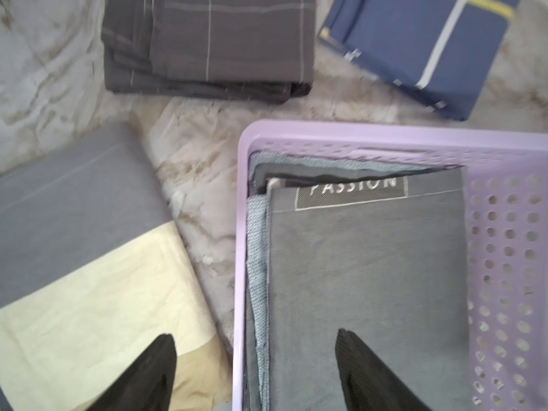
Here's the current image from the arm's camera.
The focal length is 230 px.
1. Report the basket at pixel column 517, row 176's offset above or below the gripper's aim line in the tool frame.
up by 2.1 cm
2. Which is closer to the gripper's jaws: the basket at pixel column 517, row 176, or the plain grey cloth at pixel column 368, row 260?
the plain grey cloth
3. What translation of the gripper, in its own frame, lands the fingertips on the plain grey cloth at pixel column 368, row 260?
right by 10.2 cm, down by 4.7 cm, forward by 10.7 cm
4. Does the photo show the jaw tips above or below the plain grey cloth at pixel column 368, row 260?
below
